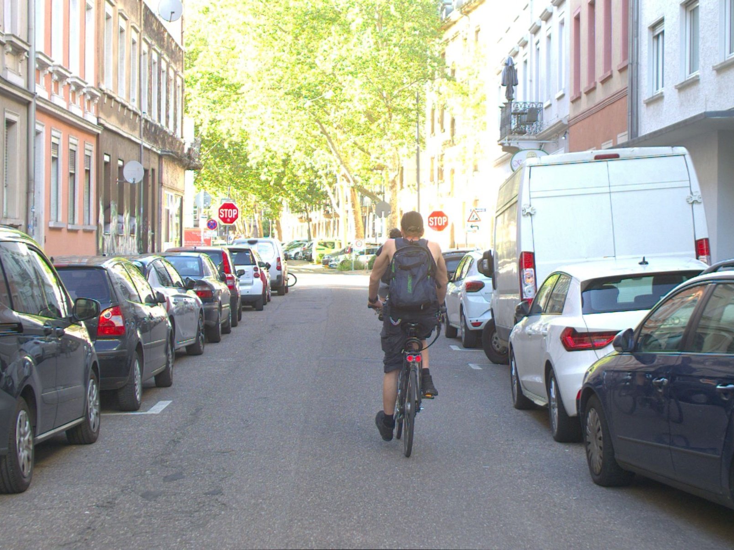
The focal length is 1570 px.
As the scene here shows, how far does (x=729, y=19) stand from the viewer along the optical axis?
78.9 feet

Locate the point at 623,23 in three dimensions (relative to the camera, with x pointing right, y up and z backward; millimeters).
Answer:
(5554, 5421, -34125)

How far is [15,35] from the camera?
92.3 feet

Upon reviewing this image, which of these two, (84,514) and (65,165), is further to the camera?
(65,165)

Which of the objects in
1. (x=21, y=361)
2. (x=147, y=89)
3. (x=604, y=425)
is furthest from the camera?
(x=147, y=89)

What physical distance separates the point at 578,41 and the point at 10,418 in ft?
111

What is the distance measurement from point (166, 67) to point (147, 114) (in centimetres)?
525

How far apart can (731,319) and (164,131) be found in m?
42.4

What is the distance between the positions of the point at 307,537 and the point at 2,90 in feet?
67.7

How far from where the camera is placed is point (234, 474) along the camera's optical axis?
10426mm

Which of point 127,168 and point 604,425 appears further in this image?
point 127,168

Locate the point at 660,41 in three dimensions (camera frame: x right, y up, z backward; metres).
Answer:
(5.51, 4.38, -29.57)

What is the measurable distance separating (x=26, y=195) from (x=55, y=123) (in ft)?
9.04

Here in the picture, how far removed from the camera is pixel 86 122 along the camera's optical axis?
35.6 meters

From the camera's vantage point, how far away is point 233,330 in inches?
973

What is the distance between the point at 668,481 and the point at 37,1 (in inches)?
923

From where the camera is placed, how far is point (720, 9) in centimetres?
2469

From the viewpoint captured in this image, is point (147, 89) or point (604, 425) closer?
point (604, 425)

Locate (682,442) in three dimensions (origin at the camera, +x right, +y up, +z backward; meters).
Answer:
(1.76, -0.93, -8.77)

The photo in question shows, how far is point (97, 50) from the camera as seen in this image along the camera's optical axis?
122 feet

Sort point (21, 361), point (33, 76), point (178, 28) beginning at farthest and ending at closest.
point (178, 28) → point (33, 76) → point (21, 361)

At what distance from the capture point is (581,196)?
53.9ft

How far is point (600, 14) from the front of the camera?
121ft
